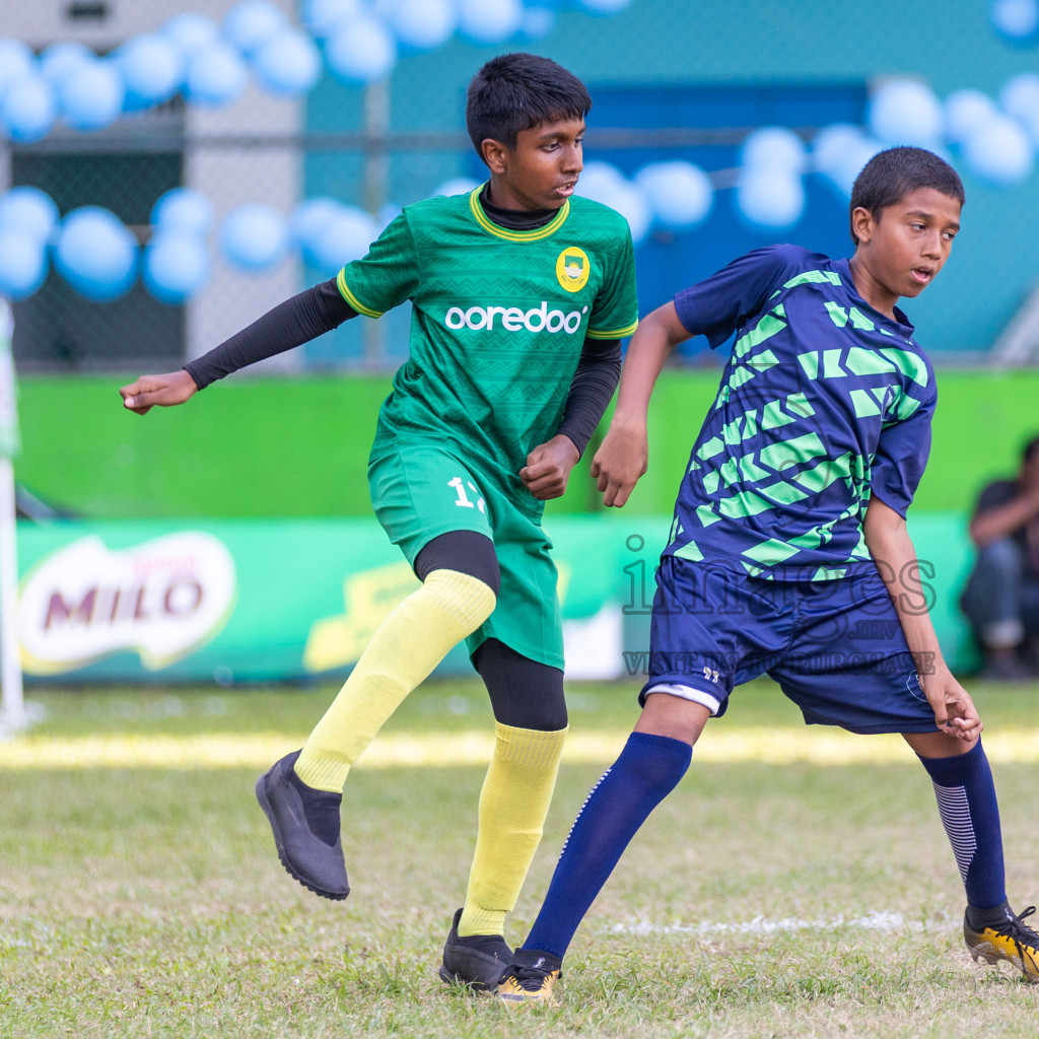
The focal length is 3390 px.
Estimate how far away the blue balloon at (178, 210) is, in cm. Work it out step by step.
Edges: (151, 213), (213, 213)
Actual size ≈ 37.0 cm
Size in pixels = 213 − 151 = 62 px
Distance from the camera = focal length × actual size ÷ size in pixels = 3390 × 37.0 ÷ 62 = 2023.1 cm
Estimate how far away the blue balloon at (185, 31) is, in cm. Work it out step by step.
Edges: (172, 16), (205, 48)
Actual size ≈ 26.6 cm
Size in pixels = √((205 − 172)² + (48 − 16)²) = 46 px
Distance from the camera = focal length × actual size ÷ size in pixels = 3390 × 26.6 ÷ 46 = 1960.3 cm
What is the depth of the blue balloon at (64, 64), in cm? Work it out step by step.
Edges: (42, 75), (85, 45)
Actual size ≈ 29.6 cm
Size in pixels = √((85 − 42)² + (75 − 45)²) = 52 px
Distance from the camera = focal length × actual size ÷ size in pixels = 3390 × 29.6 ÷ 52 = 1929.7 cm
